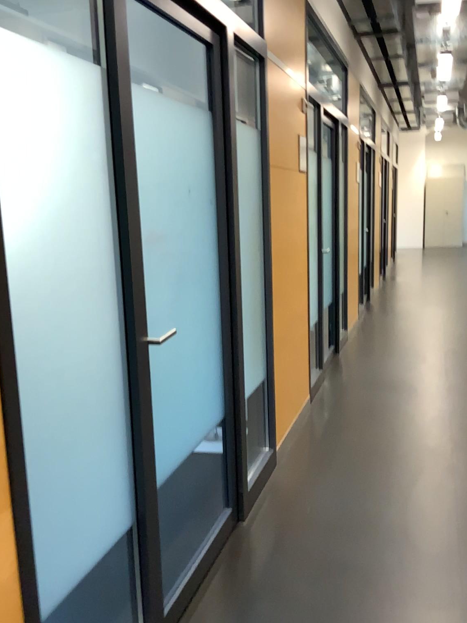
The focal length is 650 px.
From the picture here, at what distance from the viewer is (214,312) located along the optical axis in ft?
8.73

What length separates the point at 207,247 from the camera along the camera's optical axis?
8.43 ft

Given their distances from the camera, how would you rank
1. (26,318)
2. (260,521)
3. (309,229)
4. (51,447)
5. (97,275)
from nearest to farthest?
(26,318)
(51,447)
(97,275)
(260,521)
(309,229)

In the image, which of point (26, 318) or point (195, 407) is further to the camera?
point (195, 407)

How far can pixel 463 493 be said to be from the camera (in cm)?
306

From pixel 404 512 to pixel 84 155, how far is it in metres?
2.16

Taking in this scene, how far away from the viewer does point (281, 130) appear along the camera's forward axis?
3557 millimetres

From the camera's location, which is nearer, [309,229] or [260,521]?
[260,521]

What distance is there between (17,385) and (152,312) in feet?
2.53

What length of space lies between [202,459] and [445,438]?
56.1 inches

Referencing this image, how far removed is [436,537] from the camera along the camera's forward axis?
8.82 feet

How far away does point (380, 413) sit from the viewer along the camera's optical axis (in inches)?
167

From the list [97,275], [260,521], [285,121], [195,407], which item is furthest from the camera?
[285,121]

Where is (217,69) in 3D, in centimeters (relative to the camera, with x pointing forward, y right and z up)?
(256, -6, 94)

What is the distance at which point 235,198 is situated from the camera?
8.86 ft

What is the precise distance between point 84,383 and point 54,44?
78 centimetres

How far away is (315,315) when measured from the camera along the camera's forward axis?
4644 millimetres

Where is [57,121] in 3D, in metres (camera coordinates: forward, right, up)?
(1.47, -0.39, 0.42)

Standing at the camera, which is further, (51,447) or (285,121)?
(285,121)

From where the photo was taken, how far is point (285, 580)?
2.43 metres

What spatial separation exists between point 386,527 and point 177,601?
1001 millimetres

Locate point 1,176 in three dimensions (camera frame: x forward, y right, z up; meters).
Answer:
(1.27, -0.44, 0.26)

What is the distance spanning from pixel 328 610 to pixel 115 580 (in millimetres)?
798
